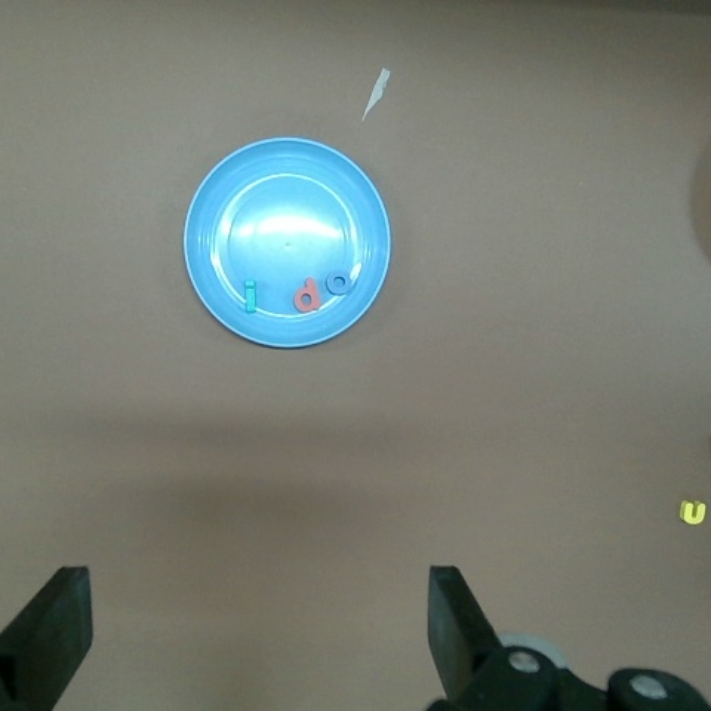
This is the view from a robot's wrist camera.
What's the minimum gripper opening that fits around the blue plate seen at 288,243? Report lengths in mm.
Approx. 197 millimetres.

